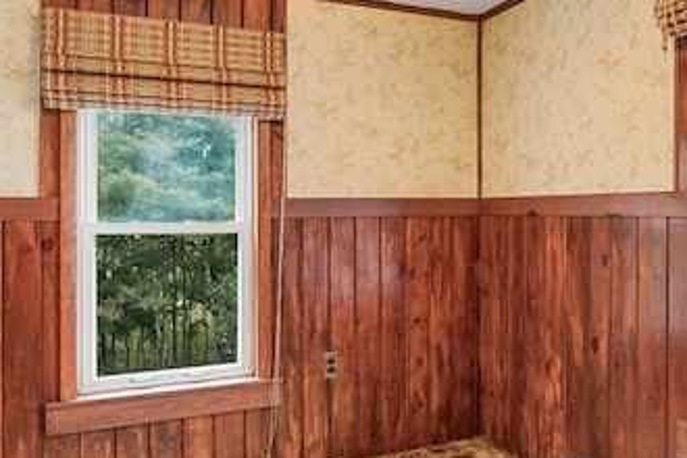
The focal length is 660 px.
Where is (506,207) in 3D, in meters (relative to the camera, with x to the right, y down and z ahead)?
(0.84, -0.11, 3.31)

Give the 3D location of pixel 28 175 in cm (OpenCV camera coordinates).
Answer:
(-129, -22, 282)

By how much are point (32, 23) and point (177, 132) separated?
2.35ft

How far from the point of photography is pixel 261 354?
3164mm

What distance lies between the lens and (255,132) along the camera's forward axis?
10.3ft

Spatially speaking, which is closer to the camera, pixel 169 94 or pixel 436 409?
pixel 169 94

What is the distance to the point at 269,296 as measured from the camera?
316 centimetres

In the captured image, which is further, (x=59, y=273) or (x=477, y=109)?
(x=477, y=109)

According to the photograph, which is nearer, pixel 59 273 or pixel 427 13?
pixel 59 273

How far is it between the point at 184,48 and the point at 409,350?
1.84 meters

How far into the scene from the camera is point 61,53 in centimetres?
277

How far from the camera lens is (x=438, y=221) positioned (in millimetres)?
3482

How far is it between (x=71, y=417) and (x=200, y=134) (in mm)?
1335

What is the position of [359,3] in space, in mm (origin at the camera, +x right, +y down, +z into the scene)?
(87, -1135, 3272)

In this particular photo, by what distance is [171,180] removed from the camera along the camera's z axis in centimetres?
308

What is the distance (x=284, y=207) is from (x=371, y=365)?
36.4 inches

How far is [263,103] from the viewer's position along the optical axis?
10.1 feet

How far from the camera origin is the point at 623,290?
2541 millimetres

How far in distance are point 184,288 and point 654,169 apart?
2100mm

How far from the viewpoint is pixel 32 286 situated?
2829mm

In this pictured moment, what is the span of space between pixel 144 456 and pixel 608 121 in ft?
8.03
